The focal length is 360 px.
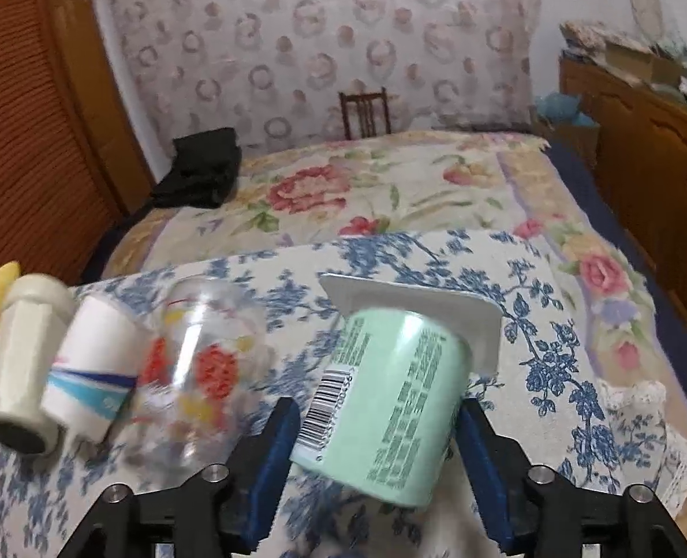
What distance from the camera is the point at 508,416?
0.150 m

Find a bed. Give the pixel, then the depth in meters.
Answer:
[387, 185], 0.923 meters

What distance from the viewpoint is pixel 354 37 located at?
1.490 meters

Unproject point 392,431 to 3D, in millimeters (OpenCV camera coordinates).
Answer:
(13, 42, 91)

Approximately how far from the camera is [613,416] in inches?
13.24

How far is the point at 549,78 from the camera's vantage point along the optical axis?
4.764ft

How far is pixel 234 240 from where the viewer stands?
2.849 feet

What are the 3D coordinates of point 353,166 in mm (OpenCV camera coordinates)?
(26, -348, 1061)

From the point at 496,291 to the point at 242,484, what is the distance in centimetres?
19.2

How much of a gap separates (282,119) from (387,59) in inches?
25.50

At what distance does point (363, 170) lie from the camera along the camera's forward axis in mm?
1026

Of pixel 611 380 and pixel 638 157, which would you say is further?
pixel 638 157

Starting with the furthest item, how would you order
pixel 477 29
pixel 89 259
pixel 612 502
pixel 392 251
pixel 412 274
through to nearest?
pixel 477 29 > pixel 89 259 > pixel 392 251 > pixel 412 274 > pixel 612 502

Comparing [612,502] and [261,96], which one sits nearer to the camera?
[612,502]

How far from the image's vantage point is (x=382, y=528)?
12.4cm

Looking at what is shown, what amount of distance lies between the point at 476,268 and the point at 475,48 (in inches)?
68.70

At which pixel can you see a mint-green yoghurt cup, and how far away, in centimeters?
(392,404), 9.4 centimeters

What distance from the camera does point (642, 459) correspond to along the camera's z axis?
25.5cm

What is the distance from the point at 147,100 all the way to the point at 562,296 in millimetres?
2300
